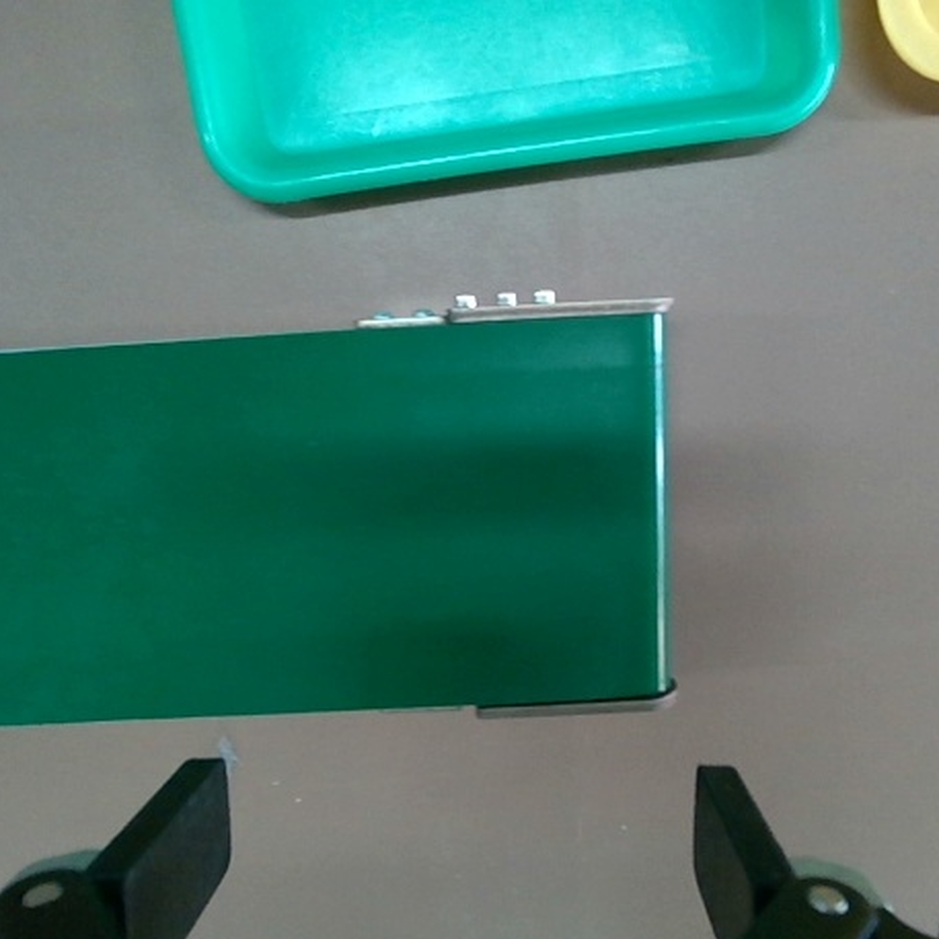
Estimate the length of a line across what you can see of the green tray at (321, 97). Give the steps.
Physical size ≈ 24.7 cm
Edge pixels: (192, 100), (820, 100)
Size in pixels = 820 − 192 = 628 px
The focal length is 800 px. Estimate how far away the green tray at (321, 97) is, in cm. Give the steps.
Depth = focal length × physical size / size in pixels = 800 × 24.7 / 628 = 31.5 cm
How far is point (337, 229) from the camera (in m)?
0.343
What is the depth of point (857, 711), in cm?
39.7
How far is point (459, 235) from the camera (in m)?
0.344
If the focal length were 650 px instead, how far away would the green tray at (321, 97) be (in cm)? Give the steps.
Depth = focal length × physical size / size in pixels = 650 × 24.7 / 628 = 25.6 cm
